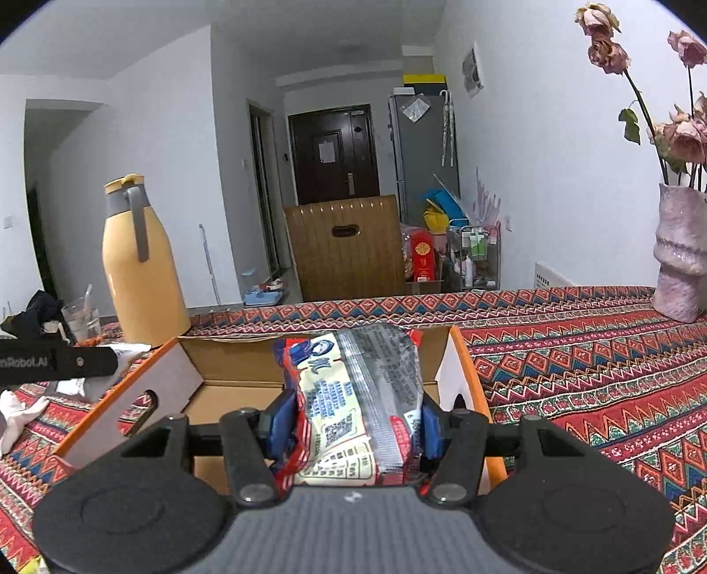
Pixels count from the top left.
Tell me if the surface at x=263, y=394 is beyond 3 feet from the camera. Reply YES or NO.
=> NO
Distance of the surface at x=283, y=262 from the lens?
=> I'd say 12.8 feet.
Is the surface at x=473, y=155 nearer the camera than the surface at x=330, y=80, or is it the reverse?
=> It's the surface at x=473, y=155.
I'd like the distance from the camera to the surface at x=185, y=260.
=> Its depth is about 8.6 feet.
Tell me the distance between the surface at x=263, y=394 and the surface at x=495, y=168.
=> Around 6.2 feet, point to point.
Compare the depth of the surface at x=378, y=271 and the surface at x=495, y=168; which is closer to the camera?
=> The surface at x=378, y=271, it seems.
